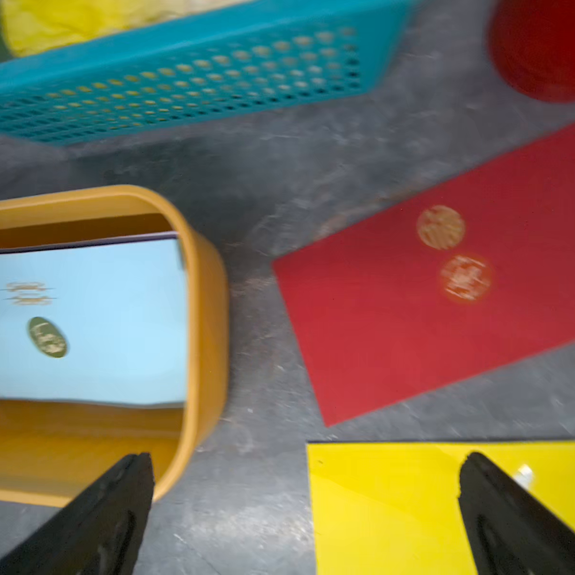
Sideways direction for the red paper envelope to reach alignment with the gripper, in image terms: left.
Looking at the image, the red paper envelope is positioned relative to the shallow mustard-yellow plastic tub at (24, 452) in this vertical direction: up.
Keeping the gripper fixed, to line up with it the shallow mustard-yellow plastic tub at (24, 452) would have to be pushed in this view to the right.
